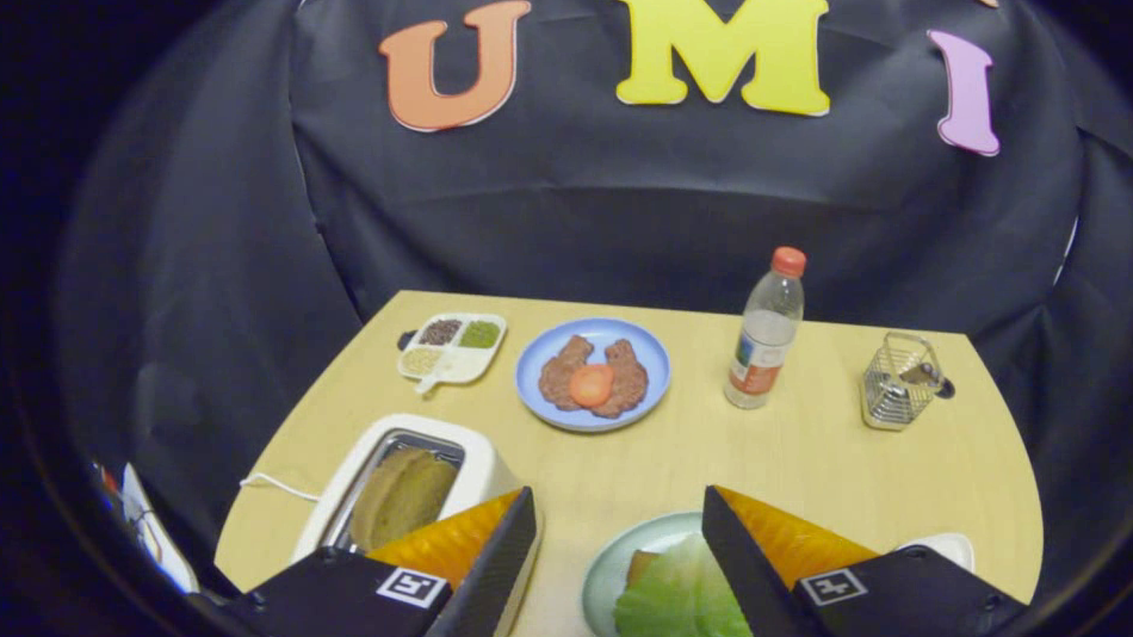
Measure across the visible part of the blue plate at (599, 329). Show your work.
True span ≈ 20.4 cm
Opposite edges: (517, 375), (669, 375)
Span in the image = 669 − 517 = 152 px
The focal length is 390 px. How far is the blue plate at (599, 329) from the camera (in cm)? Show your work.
Depth = focal length × true span / span in the image = 390 × 20.4 / 152 = 52.3 cm
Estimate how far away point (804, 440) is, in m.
0.416
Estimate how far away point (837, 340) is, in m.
0.564
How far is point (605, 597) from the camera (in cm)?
25.9
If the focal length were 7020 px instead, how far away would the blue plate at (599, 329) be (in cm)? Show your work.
Depth = focal length × true span / span in the image = 7020 × 20.4 / 152 = 942.2 cm
